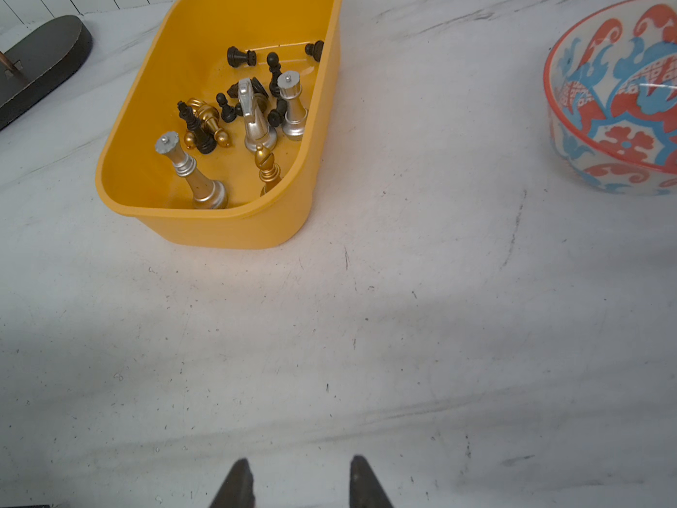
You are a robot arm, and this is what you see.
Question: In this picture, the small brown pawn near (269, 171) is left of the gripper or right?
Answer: left

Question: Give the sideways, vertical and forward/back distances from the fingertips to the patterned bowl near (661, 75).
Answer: right 0.225 m, up 0.109 m, forward 0.177 m

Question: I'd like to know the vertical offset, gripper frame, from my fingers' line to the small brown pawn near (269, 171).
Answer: up 0.055 m

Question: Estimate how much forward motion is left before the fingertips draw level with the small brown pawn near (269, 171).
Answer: 0.182 m

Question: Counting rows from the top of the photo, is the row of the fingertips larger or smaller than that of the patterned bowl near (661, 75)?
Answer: larger

